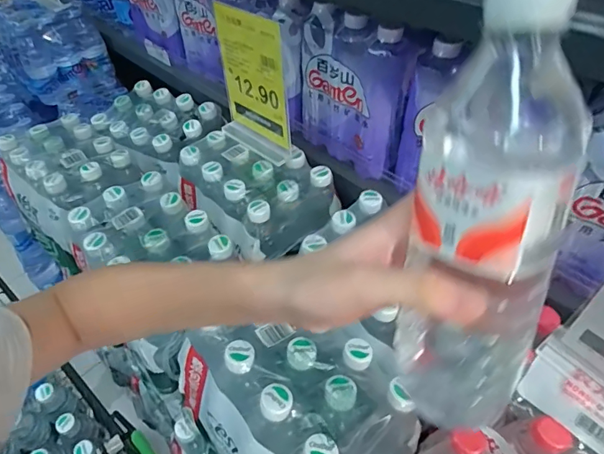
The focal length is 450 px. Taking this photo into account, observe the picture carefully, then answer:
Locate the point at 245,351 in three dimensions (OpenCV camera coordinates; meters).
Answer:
(-0.062, 0.135, 0.491)

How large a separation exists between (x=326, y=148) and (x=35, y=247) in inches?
29.40

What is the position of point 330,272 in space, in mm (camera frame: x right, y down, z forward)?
(15, 24, 238)

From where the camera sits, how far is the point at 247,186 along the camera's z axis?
2.282ft

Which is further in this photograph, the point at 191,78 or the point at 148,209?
the point at 191,78

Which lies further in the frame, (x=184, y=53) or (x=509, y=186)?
(x=184, y=53)

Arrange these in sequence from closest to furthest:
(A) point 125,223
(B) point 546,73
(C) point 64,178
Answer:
1. (B) point 546,73
2. (A) point 125,223
3. (C) point 64,178

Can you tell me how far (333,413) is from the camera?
45.9 centimetres

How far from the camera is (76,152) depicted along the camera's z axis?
0.784 m

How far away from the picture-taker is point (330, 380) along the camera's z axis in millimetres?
482

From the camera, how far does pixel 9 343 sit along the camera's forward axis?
0.267m

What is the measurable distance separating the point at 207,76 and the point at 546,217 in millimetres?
906

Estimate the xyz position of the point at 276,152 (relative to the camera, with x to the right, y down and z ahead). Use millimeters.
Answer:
(-43, -122, 726)

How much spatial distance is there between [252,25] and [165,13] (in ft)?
1.557

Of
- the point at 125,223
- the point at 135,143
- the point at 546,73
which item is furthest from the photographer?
the point at 135,143

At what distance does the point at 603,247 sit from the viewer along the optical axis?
506mm

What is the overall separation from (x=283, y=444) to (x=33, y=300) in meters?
0.271

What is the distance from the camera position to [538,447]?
0.481m

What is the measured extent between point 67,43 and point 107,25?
147 millimetres

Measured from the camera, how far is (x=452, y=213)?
20.6 cm

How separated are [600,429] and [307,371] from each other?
0.959ft

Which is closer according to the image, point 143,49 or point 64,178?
point 64,178

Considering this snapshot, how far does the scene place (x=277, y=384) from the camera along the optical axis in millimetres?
467
